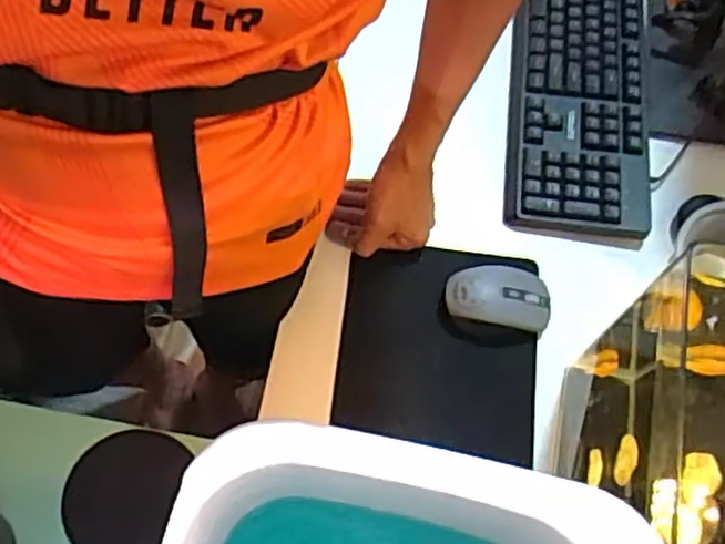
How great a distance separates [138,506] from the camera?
63.8 centimetres

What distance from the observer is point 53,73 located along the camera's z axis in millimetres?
392

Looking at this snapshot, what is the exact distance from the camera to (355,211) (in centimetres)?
72.5

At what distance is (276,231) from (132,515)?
0.916 ft

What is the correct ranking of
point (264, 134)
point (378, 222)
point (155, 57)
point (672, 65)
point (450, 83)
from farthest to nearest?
point (672, 65) → point (378, 222) → point (450, 83) → point (264, 134) → point (155, 57)

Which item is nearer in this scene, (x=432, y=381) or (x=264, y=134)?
(x=264, y=134)

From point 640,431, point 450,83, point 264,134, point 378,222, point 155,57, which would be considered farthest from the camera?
point 378,222

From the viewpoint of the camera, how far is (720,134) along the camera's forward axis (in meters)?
0.853

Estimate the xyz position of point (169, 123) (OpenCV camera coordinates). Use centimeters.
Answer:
(-10.7, -8.2, 42.6)

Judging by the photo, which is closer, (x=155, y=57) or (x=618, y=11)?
(x=155, y=57)

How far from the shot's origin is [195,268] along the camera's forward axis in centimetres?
54.3

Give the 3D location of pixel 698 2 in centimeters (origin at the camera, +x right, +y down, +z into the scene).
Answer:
(34.3, -27.4, 80.5)

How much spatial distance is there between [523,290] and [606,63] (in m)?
0.285

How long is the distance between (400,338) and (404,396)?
55 millimetres

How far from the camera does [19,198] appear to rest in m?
0.462

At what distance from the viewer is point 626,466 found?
1.803 ft

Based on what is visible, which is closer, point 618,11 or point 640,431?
point 640,431

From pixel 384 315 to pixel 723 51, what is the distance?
1.520ft

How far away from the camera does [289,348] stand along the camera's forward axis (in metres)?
0.694

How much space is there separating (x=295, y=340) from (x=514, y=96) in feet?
1.143

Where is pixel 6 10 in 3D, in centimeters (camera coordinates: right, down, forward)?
(-16.7, -12.2, 36.0)

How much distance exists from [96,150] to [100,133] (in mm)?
11

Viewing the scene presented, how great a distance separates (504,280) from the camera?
705mm
